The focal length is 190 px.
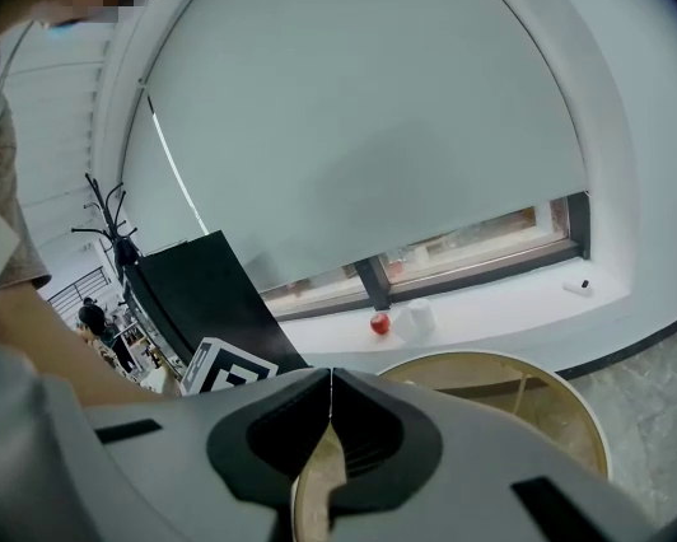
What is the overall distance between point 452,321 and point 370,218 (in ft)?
1.555

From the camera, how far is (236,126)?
26.94 inches

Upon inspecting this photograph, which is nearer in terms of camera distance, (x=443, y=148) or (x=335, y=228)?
(x=443, y=148)

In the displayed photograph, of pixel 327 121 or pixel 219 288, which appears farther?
pixel 219 288

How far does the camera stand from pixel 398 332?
66.3 cm

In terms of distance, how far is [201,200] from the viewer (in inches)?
37.77

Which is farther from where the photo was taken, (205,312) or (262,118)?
(262,118)

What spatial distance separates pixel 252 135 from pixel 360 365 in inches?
41.65

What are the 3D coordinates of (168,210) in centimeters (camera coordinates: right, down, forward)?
(-126.6, -46.4, 114.3)

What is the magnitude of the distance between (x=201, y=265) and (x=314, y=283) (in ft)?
2.587

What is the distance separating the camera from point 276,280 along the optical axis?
1.000 metres

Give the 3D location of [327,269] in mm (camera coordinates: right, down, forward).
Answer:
(-47, -8, 843)

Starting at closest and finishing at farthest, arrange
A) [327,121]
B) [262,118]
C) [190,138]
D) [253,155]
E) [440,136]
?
[440,136] < [327,121] < [262,118] < [253,155] < [190,138]

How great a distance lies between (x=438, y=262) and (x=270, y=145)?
944 millimetres

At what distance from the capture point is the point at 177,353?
48.2 cm

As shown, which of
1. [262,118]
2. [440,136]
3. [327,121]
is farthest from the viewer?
[262,118]

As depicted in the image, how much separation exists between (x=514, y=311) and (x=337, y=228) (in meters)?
0.699

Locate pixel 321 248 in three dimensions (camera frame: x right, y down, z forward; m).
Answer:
(-0.072, -0.094, 0.810)

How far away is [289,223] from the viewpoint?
81.1 cm

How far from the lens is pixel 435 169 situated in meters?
0.527

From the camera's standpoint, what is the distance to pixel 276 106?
1.949ft

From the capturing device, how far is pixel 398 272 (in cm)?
100.8

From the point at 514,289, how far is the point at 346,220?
698 mm
